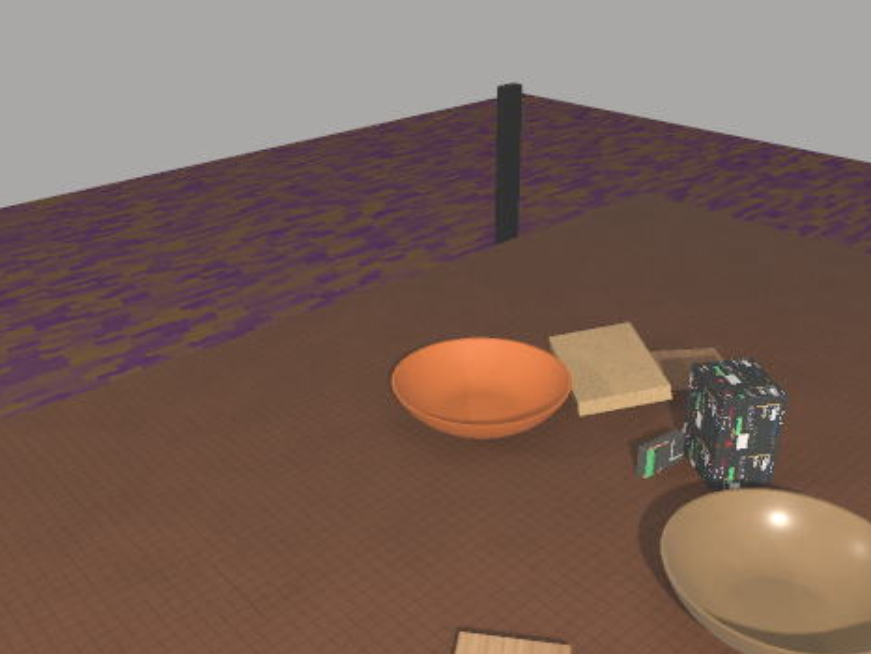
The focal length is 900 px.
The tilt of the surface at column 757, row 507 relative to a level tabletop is 62 degrees.
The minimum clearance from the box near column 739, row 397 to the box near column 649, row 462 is 0.6 centimeters.
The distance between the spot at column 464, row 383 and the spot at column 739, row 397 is 31.0 centimeters.
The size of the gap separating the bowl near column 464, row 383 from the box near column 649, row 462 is 8.7 centimeters.
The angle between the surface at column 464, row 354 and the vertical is 37 degrees.
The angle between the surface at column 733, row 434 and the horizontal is 90 degrees.
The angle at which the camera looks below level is 26 degrees.
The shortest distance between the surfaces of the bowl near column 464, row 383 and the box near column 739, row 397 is 11.2 centimeters.
